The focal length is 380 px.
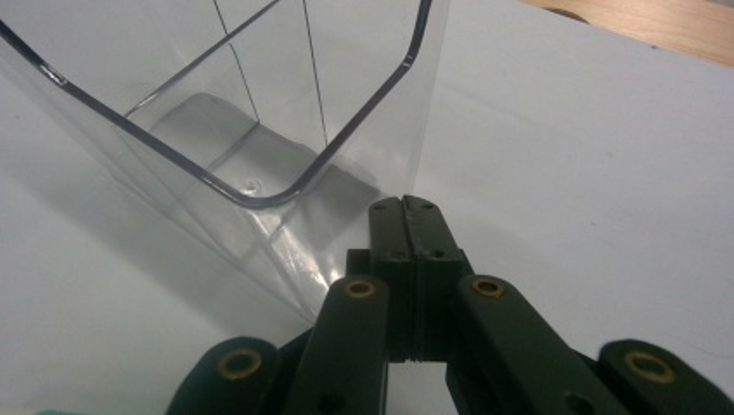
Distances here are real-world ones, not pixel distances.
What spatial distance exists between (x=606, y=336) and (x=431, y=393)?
65mm

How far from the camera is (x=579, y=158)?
0.553 ft

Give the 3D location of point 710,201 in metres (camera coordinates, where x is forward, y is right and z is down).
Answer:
(0.156, 0.144, -0.002)

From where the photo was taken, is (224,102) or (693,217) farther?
(224,102)

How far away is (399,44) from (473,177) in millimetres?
93

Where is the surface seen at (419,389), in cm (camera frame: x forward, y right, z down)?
(12.2, 1.7, 6.0)

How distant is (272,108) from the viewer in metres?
0.185

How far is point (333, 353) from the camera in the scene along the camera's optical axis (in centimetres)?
5.5

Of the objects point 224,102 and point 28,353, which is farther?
point 224,102

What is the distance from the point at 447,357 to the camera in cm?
7.6

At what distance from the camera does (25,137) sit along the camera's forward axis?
177 mm

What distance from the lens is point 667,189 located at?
0.159 m

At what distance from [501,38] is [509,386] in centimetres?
20.7

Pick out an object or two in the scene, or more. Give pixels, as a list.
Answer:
- clear box (260, 130)

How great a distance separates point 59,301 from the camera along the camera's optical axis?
13.8 centimetres

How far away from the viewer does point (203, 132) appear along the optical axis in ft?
0.581

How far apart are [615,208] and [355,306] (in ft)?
0.455

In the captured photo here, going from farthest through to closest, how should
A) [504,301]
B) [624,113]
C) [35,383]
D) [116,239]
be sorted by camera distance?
[624,113] → [116,239] → [35,383] → [504,301]
